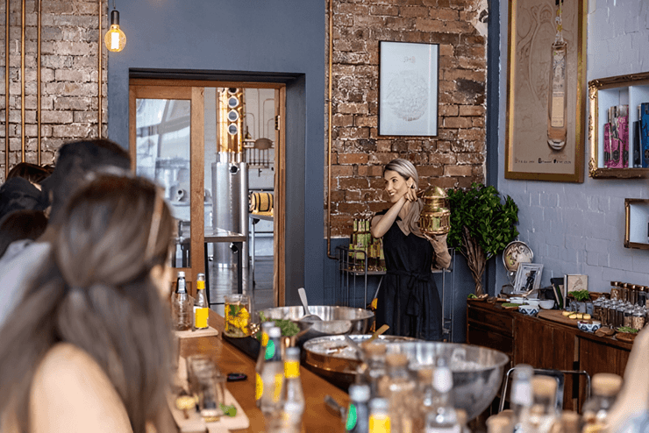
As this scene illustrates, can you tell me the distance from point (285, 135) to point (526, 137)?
1806 mm

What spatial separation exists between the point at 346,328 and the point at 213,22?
305cm

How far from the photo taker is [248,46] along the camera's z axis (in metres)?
4.86

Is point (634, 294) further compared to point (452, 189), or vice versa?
point (452, 189)

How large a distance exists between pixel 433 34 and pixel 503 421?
4.35 m

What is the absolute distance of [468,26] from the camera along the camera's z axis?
5336 mm

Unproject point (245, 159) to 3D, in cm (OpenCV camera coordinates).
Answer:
(-134, -95, 1172)

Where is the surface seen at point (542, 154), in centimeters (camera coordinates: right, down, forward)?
(153, -43, 488)

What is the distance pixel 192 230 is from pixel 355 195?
128cm

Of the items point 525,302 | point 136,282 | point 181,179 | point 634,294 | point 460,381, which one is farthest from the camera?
point 181,179

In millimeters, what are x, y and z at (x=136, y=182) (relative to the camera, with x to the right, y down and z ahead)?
(-329, -59, 1215)

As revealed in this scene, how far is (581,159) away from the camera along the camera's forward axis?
4496mm

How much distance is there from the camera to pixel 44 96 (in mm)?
4590

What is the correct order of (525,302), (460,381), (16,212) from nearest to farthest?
1. (460,381)
2. (16,212)
3. (525,302)

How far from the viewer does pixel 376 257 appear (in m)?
4.91

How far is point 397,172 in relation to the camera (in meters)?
4.00

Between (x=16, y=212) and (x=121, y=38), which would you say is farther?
(x=121, y=38)

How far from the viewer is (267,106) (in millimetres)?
13844

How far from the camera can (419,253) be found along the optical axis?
3.97 m

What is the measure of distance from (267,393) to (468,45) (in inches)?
162

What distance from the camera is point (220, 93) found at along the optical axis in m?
10.2

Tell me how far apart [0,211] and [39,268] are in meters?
1.77
